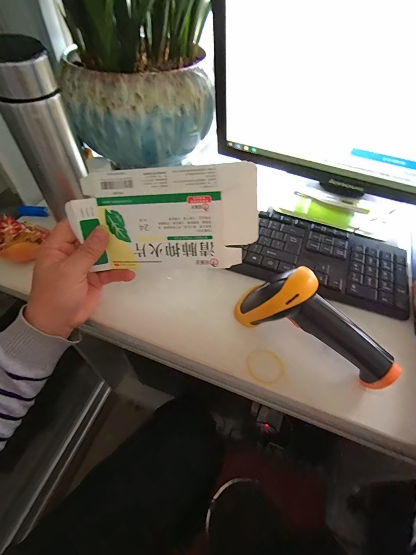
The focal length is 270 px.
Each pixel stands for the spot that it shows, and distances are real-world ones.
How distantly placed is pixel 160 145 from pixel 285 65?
0.707 ft

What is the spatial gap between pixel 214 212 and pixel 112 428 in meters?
0.932

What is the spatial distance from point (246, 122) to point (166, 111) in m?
0.140

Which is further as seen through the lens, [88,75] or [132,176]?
[88,75]

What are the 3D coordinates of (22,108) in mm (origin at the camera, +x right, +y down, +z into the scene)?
(-180, -164, 264)

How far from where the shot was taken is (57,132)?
0.990ft

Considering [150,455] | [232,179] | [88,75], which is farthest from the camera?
[150,455]

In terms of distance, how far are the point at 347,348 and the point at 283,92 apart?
1.285 feet

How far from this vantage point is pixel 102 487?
49.7 cm

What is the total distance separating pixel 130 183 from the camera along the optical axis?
0.286 m

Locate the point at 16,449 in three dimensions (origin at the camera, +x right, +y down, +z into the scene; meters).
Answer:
(-0.552, 0.494, 0.787)

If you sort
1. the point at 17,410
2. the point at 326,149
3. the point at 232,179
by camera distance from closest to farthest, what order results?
the point at 232,179 → the point at 17,410 → the point at 326,149

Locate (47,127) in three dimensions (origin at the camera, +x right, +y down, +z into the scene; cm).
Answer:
(-16.9, -15.8, 28.8)

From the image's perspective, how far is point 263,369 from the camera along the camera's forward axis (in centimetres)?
30.3

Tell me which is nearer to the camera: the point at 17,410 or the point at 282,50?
the point at 17,410

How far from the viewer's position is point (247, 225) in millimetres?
289

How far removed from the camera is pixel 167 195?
11.19 inches

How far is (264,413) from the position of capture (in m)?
0.789

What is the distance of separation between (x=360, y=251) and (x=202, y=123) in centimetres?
31.0

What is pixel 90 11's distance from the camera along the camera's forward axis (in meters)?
0.314

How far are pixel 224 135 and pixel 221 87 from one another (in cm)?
7.2

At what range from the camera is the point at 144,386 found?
98.4 cm

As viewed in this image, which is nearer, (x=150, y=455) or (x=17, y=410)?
(x=17, y=410)
